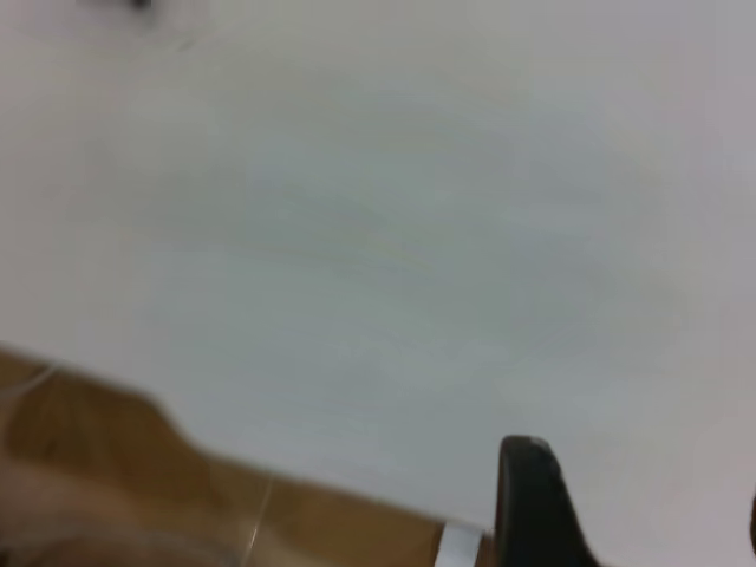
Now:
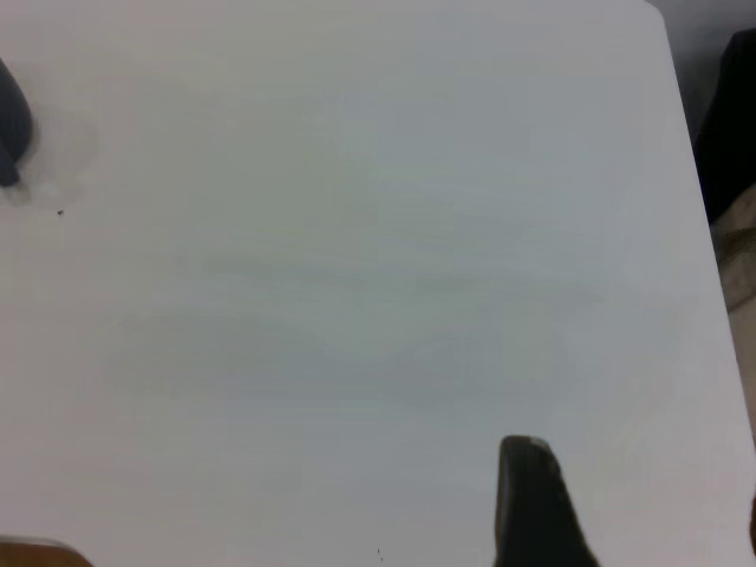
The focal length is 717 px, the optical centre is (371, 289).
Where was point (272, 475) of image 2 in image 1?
[355, 360]
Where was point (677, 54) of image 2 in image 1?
out of view
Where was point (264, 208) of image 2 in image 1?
[385, 80]
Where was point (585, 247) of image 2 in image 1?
[727, 179]
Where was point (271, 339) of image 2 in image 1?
[372, 223]
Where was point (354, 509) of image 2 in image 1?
[431, 409]
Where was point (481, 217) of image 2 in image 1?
[618, 127]
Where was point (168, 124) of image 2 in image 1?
out of view
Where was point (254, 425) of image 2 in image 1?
[344, 308]
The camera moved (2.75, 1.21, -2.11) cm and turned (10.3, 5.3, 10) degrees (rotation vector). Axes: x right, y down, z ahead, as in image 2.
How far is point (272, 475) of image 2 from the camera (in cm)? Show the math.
Match in image 1: (355, 360)
Lens distortion: small
With the camera's turn undone = (355, 360) rotated by (-10.3, -5.3, -10) degrees = (311, 502)
Parallax in x = 311 − 272 = 39 px
Pixels from centre = 311 − 371 = -60 px
Depth = (focal length × move right − pixels from centre × move ahead) / parallax = (717 × 2.75 − (-60) × (-2.11)) / 39 = (1971.75 − 126.6) / 39 = 1845.15 / 39 = 47.3 cm
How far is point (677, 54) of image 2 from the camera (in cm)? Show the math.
Match in image 1: out of view, so can't triangulate
Depth ≈ 93.0 cm
